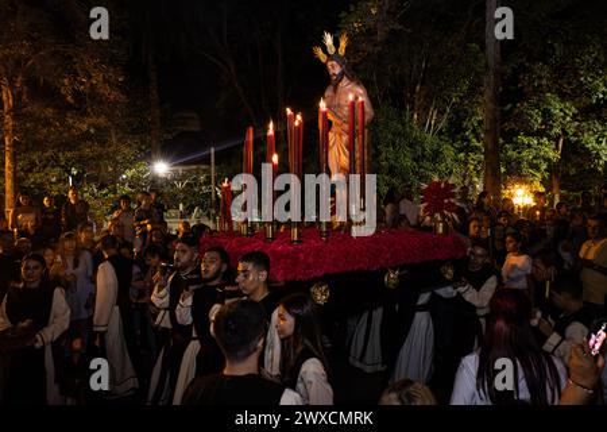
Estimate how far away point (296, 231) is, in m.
4.895
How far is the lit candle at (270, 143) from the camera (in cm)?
498.2
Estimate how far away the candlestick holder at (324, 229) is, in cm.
523.8
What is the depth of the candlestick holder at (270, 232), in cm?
514.8
